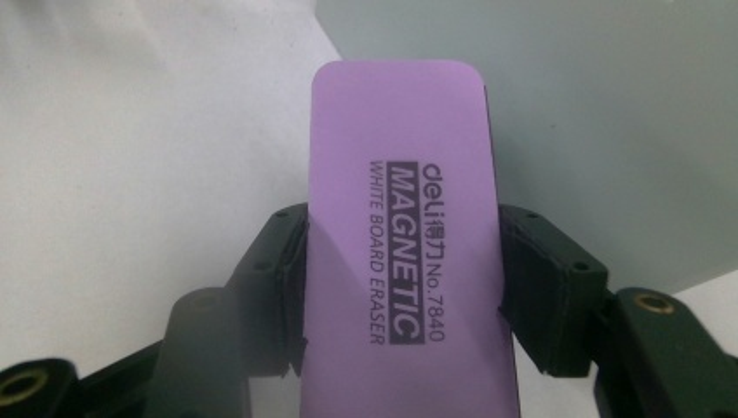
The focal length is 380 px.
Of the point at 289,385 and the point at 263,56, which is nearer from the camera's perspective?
the point at 289,385

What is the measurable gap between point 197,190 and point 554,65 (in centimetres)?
14.9

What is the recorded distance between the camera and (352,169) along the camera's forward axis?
0.308 feet

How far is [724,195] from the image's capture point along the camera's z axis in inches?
3.71

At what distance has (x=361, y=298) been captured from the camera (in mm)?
86

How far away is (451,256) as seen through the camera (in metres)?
0.088

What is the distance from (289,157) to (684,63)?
0.146 m

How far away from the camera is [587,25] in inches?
4.41

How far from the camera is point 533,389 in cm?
14.3

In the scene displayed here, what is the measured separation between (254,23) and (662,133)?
0.207m

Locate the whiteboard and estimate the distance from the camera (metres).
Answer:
[564, 105], 0.121 metres

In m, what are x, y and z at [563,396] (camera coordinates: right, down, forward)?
(0.074, 0.071, 0.143)

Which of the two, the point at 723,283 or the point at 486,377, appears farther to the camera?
the point at 723,283

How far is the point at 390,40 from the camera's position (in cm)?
18.1

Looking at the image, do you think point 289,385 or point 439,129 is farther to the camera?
point 289,385

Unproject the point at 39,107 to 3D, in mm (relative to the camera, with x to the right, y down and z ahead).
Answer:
(-159, -49, 181)

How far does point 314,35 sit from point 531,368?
0.662ft

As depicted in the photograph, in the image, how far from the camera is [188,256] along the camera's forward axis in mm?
155
